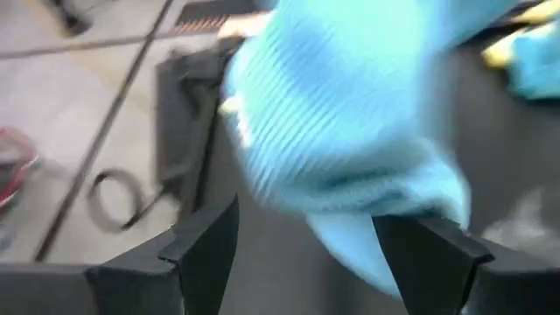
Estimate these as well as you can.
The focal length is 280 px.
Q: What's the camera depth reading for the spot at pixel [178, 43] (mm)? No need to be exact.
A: 2201 millimeters
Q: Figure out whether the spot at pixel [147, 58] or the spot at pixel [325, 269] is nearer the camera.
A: The spot at pixel [325, 269]
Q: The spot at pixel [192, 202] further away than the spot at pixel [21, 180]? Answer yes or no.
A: No
